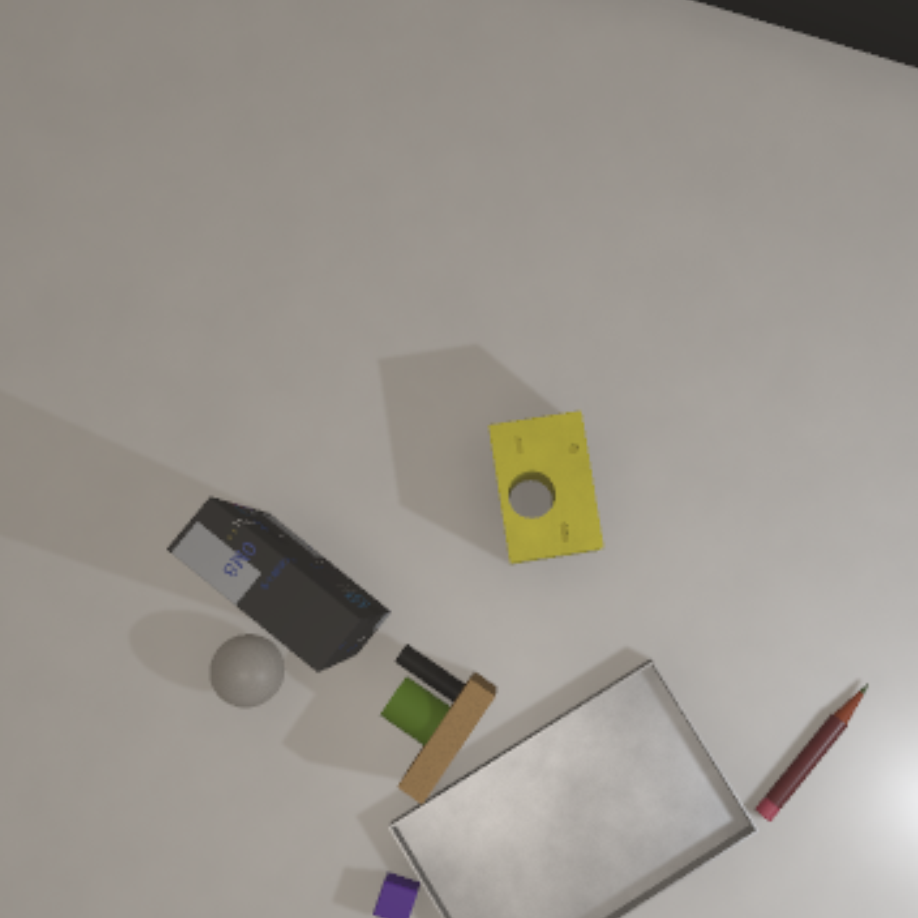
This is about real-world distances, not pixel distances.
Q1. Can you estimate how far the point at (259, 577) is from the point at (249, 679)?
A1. Approx. 13.8 cm.

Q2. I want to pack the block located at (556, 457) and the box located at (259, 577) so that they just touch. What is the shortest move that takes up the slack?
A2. Approx. 10.3 cm.

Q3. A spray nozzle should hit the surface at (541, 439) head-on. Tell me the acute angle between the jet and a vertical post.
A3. Approx. 0°.

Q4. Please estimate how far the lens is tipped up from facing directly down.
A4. Approx. 8°.

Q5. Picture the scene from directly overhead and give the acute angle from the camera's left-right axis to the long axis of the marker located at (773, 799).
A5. Approx. 49°.

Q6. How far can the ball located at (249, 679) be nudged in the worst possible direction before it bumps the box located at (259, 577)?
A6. Approx. 3.0 cm.

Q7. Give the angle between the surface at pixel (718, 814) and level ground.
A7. Approx. 0°.

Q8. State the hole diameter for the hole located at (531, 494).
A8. Approx. 3.6 cm.

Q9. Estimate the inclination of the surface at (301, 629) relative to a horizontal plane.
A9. Approx. 0°.

